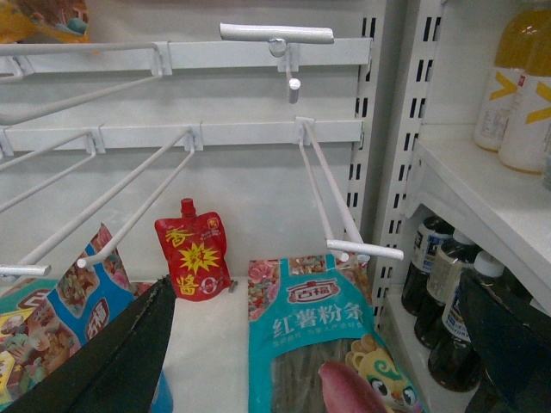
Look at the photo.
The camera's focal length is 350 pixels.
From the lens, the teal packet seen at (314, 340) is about 435 mm away.
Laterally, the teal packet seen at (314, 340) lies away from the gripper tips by 32 mm to the right.
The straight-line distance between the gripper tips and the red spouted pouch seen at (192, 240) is 446 mm.
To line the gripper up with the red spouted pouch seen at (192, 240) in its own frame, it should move 143 mm to the left and 229 mm down.
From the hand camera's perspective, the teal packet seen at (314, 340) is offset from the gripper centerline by 287 mm down.
